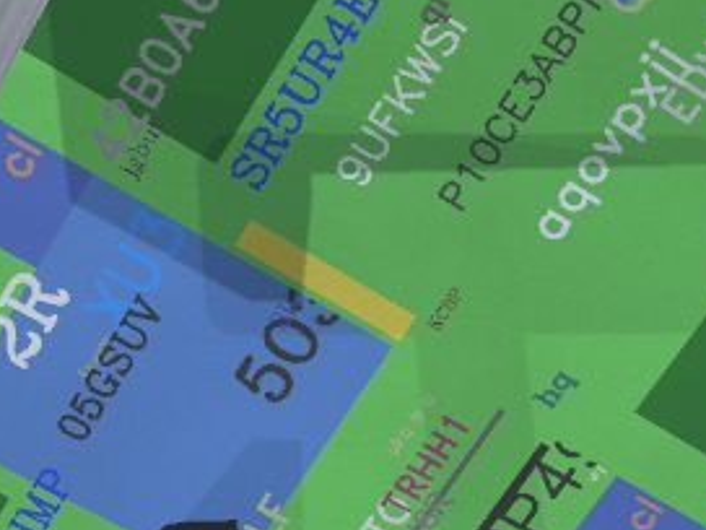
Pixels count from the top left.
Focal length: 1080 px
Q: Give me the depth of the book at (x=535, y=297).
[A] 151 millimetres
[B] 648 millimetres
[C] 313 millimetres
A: A
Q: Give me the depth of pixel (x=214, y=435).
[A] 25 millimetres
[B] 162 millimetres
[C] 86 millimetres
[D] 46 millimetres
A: B
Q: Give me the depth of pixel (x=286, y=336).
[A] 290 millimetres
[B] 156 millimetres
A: B
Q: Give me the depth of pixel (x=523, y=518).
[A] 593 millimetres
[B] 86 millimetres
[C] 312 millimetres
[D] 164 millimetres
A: D
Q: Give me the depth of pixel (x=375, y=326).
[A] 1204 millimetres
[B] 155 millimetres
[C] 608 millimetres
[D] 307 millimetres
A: B
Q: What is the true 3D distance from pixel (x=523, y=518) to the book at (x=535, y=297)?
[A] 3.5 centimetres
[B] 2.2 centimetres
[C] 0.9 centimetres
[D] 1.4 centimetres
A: A
